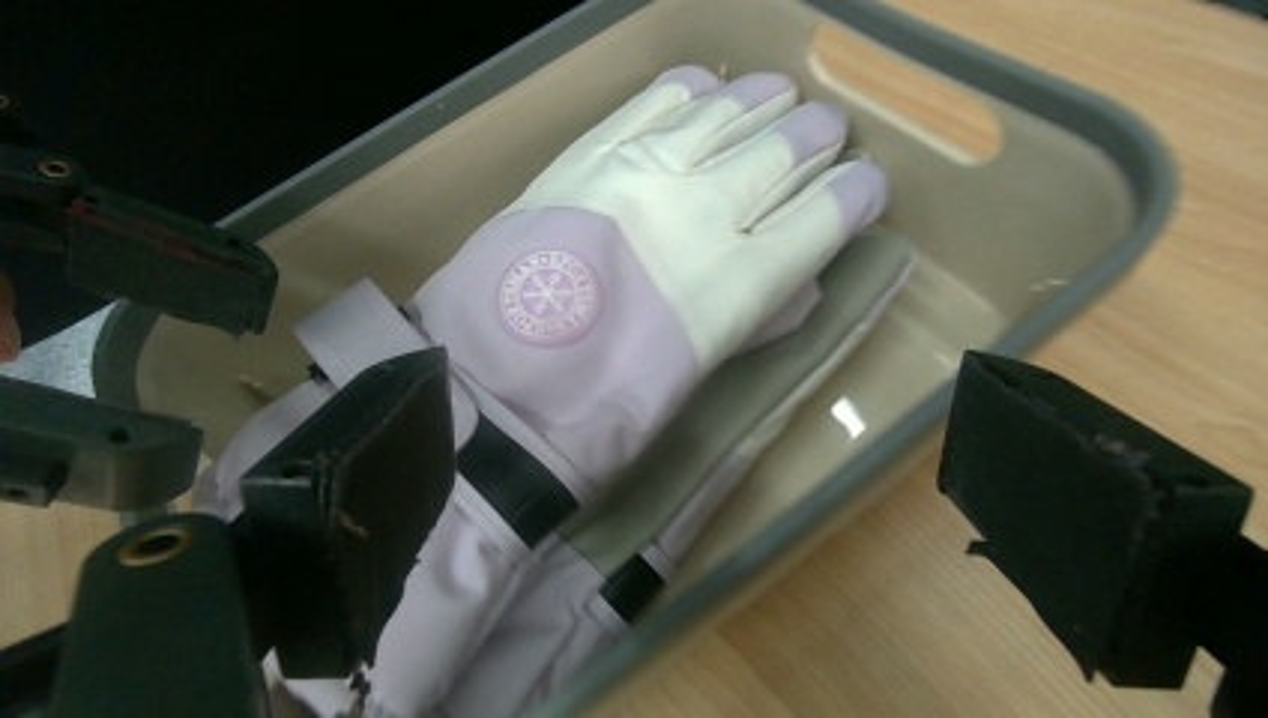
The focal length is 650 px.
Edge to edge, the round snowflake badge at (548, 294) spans 3 cm.
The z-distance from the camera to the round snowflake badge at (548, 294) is 19 cm.
